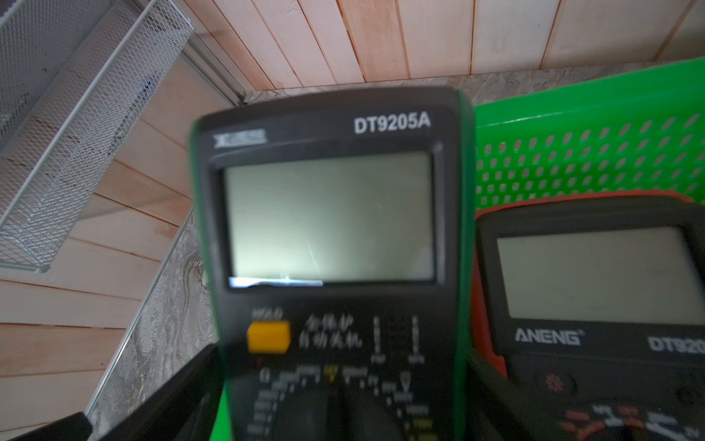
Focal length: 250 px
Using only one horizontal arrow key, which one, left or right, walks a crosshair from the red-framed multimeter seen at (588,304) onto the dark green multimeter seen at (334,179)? left
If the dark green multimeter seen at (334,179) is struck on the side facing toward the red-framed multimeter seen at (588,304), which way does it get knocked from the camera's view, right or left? left
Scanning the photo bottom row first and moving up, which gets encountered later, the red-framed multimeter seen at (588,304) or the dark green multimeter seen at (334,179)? the dark green multimeter
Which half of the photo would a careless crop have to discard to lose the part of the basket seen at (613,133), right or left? right
